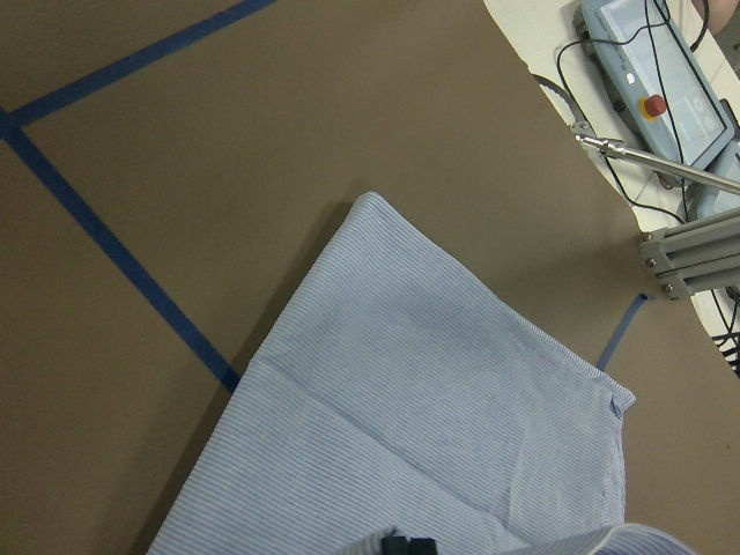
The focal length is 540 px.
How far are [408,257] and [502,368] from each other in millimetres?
114

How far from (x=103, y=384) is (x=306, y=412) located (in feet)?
0.37

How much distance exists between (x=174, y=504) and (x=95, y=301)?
114 millimetres

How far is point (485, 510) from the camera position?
1.216 feet

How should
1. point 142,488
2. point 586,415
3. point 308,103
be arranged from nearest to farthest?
point 142,488
point 308,103
point 586,415

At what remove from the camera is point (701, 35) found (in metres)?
0.94

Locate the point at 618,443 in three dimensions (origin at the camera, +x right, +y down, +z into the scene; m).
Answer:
(0.208, 0.137, 0.452)

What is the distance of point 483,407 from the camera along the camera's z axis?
0.40 metres

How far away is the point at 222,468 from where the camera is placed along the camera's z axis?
0.29 m

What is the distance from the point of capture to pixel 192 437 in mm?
292

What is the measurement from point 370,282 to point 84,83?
0.21m

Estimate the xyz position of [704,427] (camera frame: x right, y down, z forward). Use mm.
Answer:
(332, 146, 532)

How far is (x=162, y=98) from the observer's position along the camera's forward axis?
12.88 inches

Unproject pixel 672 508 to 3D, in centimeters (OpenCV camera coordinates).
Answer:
(27.1, 20.4, 48.0)

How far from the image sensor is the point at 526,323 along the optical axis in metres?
0.44

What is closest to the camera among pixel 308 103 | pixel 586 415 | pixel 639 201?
pixel 308 103

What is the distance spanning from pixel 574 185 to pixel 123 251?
0.40 metres

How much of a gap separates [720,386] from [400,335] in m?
0.40

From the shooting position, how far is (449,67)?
0.46 metres

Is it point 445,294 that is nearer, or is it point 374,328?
point 374,328

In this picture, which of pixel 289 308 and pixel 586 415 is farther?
pixel 586 415

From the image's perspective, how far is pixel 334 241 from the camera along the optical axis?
366 millimetres
